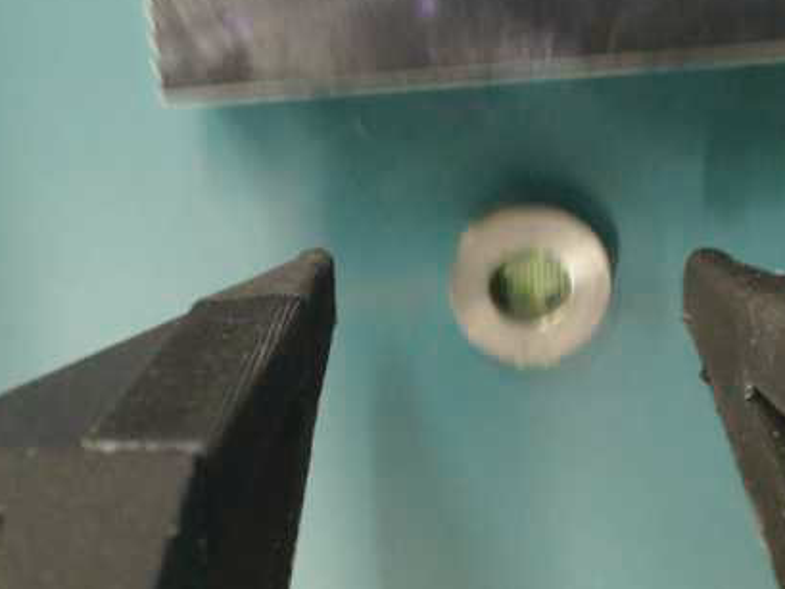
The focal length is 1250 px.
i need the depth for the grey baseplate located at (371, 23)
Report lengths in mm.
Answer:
The grey baseplate located at (371, 23) sits 151 millimetres from the camera.
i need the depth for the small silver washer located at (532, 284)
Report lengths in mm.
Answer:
The small silver washer located at (532, 284) sits 184 millimetres from the camera.
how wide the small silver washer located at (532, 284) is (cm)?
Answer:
From the image, the width of the small silver washer located at (532, 284) is estimated at 2 centimetres.
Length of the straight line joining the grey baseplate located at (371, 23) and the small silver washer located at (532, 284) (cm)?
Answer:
The estimated distance from the small silver washer located at (532, 284) to the grey baseplate located at (371, 23) is 5 centimetres.
